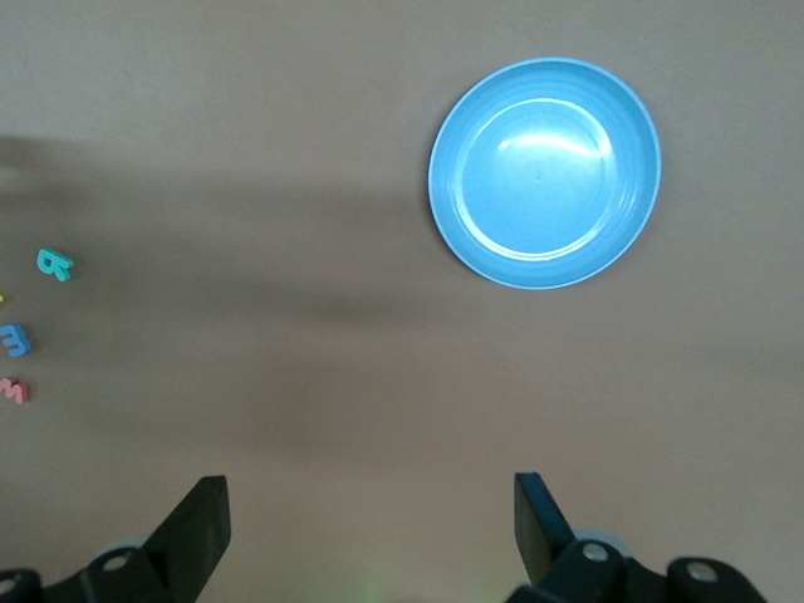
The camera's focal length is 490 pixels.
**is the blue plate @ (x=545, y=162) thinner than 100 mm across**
No.

